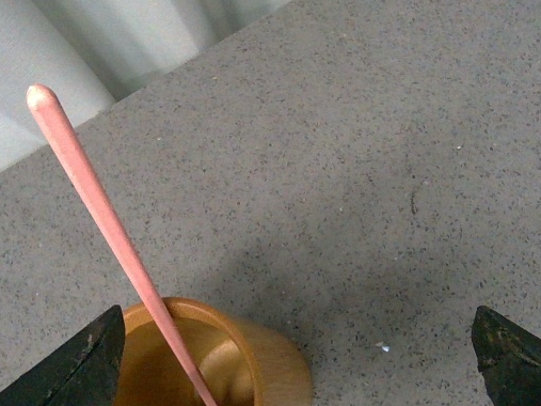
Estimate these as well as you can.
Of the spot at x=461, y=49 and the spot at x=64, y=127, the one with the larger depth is the spot at x=461, y=49.
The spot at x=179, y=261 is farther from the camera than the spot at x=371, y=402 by 0.062 m.
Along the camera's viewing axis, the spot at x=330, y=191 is 0.315 m out.
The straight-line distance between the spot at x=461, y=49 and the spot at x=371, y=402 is 0.266 m.
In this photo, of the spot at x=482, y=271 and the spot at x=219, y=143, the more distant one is the spot at x=219, y=143.
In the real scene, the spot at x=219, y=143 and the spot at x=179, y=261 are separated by 0.102 m, point to point.
